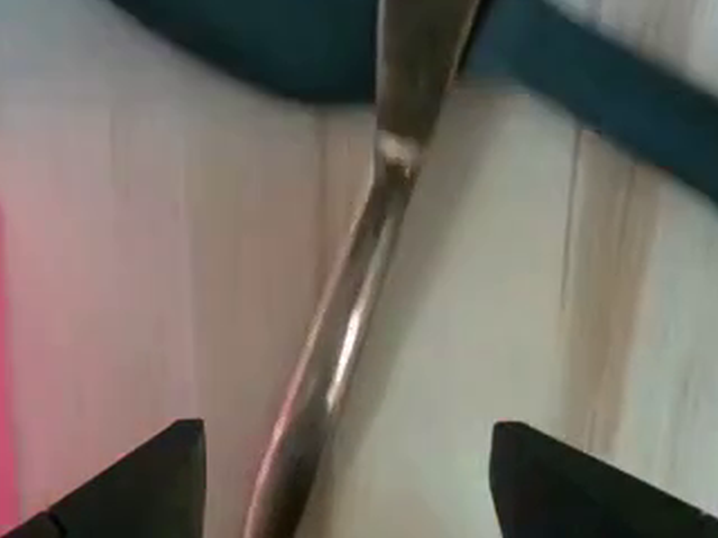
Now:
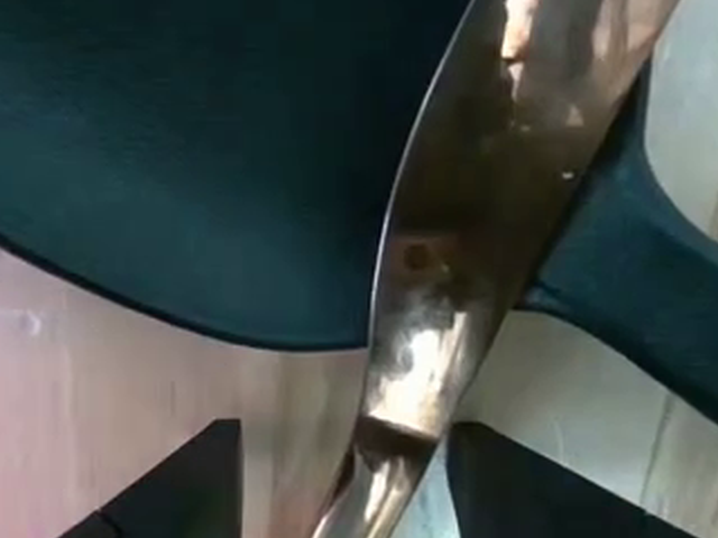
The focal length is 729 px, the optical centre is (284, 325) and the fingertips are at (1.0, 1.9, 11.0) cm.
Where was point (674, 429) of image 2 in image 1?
[584, 157]
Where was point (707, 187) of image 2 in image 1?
out of view
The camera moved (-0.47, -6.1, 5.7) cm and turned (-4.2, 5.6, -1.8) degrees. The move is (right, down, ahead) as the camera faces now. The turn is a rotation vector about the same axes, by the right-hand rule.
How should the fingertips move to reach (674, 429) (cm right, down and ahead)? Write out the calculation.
Same point in image 1: (584, 157)
Lens distortion: small
Without the rotation = (584, 157) rotated by (4.2, -5.6, 1.8) degrees = (514, 115)
Shift in y = 115 - 429 = -314 px
Pixels from centre = 115 - 325 = -210 px
Depth = (focal length * move down - pixels from centre * move ahead) / shift = (729 * (-6.1) - (-210) * 5.7) / (-314) = (-4446.9 - (-1197)) / (-314) = -3249.9 / (-314) = 10.3 cm
Right of the camera = (x - centre x) * depth / focal length = (674 - 284) * 10.3 / 729 = 5.5 cm
Down from the camera = (y - centre y) * depth / focal length = (429 - 325) * 10.3 / 729 = 1.5 cm
From the fingertips = (right, down, depth) - fingertips = (5.5, 1.5, 10.3) - (1.0, 1.9, 11.0) = (4.5, -0.4, -0.7) cm
Between the fingers? maybe
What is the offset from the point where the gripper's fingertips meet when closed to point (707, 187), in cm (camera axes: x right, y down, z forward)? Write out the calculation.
Same point in image 1: out of view, so can't triangulate
Depth by eye ≈ 9.0 cm
Right of the camera = (x - centre x) * depth / focal length = (707 - 284) * 9.0 / 729 = 5.2 cm
Down from the camera = (y - centre y) * depth / focal length = (187 - 325) * 9.0 / 729 = -1.7 cm
From the fingertips = (right, down, depth) - fingertips = (5.2, -1.7, 9.0) - (1.0, 1.9, 11.0) = (4.2, -3.6, -2.0) cm
Between the fingers? no
